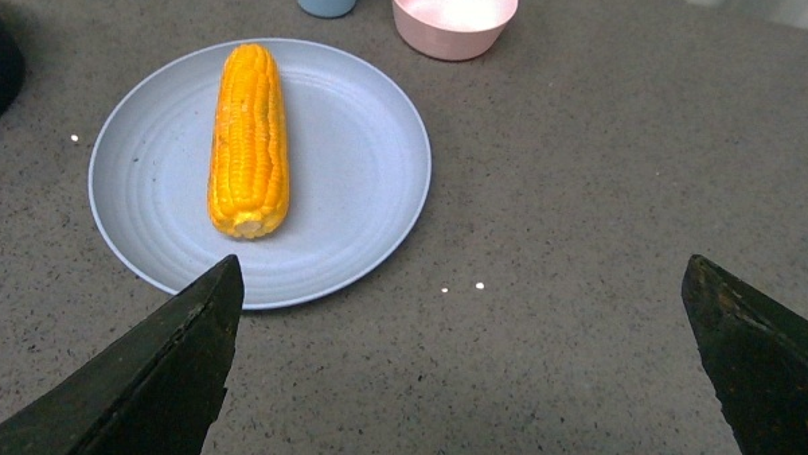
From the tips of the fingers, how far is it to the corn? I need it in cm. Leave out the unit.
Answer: 24.7
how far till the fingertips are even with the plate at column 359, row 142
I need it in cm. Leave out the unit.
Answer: 27.9
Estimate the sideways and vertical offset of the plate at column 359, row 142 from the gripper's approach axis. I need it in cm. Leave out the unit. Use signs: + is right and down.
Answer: [-4.7, 13.0]
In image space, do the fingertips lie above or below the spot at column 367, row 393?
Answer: above
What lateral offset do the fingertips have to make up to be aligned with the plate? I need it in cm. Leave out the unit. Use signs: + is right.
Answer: -4.7
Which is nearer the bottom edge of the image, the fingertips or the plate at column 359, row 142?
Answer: the fingertips
